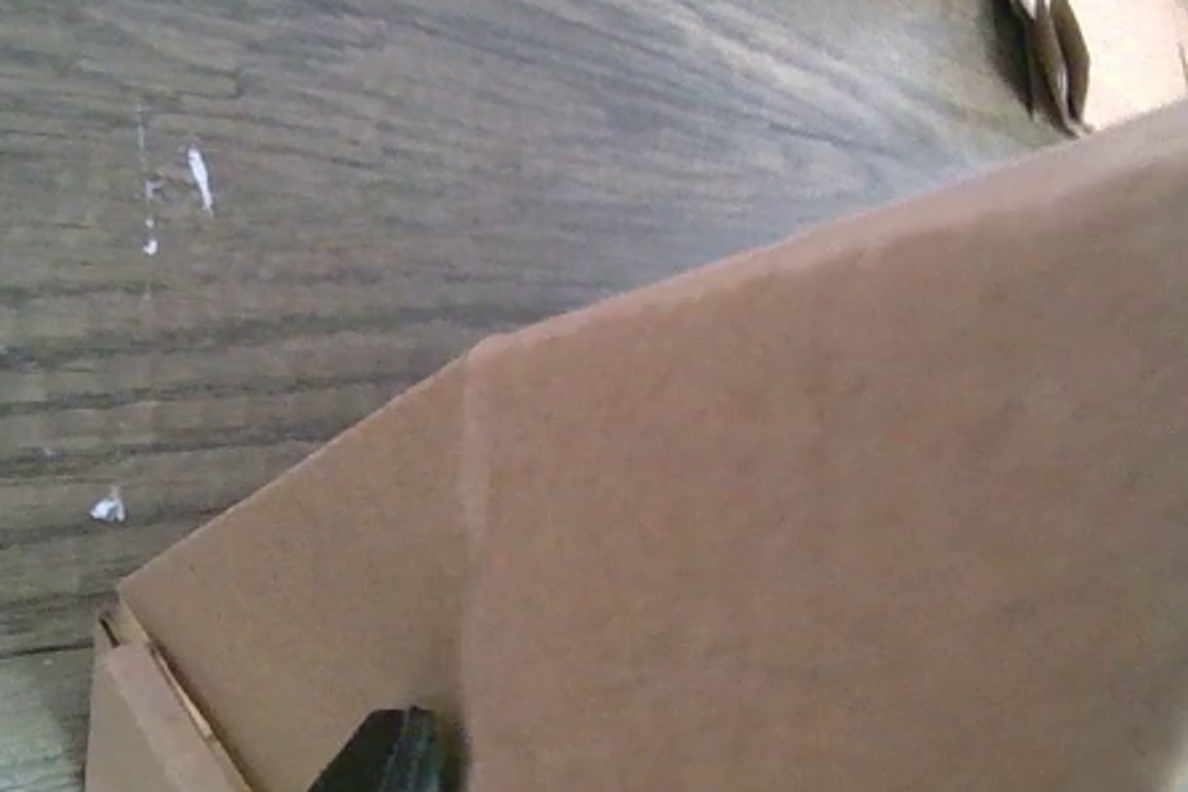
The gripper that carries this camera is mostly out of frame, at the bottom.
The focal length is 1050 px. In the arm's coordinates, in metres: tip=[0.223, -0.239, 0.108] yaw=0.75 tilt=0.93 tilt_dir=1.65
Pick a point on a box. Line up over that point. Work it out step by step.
Box: pixel (830, 580)
Spot straight below the gripper: (525, 768)
Gap right in the image ≈ 0.000 m
Gap up in the image ≈ 0.015 m
Image right, in the arm's axes = (cos(yaw), sin(yaw)) = (cos(0.75), sin(0.75)) = (0.732, 0.682)
Image up, in the arm's axes = (-sin(yaw), cos(yaw)) = (-0.682, 0.732)
Move = gap right * image right + gap up * image up = 0.000 * (0.732, 0.682) + 0.015 * (-0.682, 0.732) = (-0.010, 0.011) m
New position = tip + move = (0.223, -0.239) + (-0.010, 0.011) = (0.213, -0.228) m
Length of the move = sqrt((-0.010)^2 + 0.011^2) = 0.015 m
Lined up before moving (within 0.02 m)? 0.015 < 0.02, so yes
